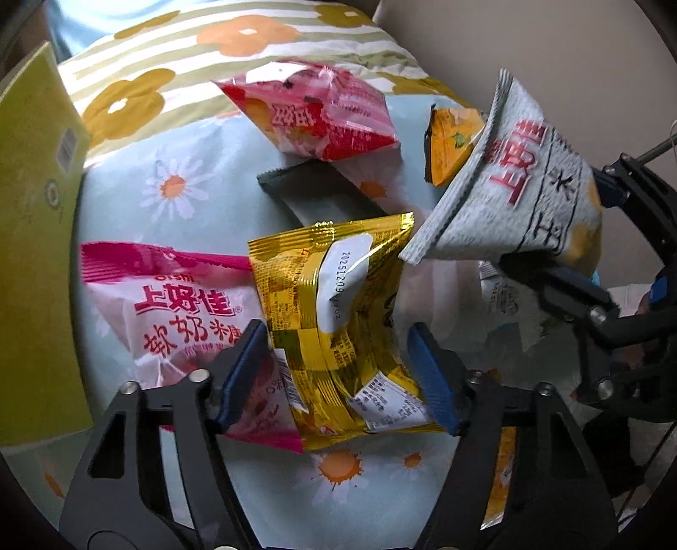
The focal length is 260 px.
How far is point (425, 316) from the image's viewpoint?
13.3cm

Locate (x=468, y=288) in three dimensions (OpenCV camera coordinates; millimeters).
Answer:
(79, 18, 144)

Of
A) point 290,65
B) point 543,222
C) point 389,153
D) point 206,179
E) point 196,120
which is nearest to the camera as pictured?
point 543,222

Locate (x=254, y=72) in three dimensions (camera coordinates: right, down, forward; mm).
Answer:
(-51, -113, 123)

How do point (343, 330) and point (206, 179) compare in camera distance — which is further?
point (206, 179)

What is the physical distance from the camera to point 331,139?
13.4cm

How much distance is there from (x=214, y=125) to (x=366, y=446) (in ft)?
0.856

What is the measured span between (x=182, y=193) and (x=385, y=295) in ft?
0.476

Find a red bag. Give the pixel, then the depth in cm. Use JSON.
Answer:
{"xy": [313, 114], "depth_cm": 12.6}

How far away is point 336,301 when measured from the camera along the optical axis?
9.0 cm

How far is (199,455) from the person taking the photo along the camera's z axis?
4.2 centimetres

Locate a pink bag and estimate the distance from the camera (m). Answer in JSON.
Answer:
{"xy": [169, 321], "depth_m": 0.094}

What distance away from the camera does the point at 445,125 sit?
0.192 m

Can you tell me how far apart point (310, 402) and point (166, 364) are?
6.3cm

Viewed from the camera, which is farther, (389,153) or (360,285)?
(389,153)

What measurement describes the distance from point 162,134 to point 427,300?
237mm

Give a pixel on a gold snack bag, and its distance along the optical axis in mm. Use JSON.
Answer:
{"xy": [334, 321], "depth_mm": 91}

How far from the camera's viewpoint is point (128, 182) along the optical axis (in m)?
0.141

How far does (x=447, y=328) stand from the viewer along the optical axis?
137mm

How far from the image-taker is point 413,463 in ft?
0.430

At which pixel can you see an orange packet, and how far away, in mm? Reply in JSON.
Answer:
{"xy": [449, 144], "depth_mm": 179}

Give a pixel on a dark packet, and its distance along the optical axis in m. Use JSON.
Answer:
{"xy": [321, 194], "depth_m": 0.156}
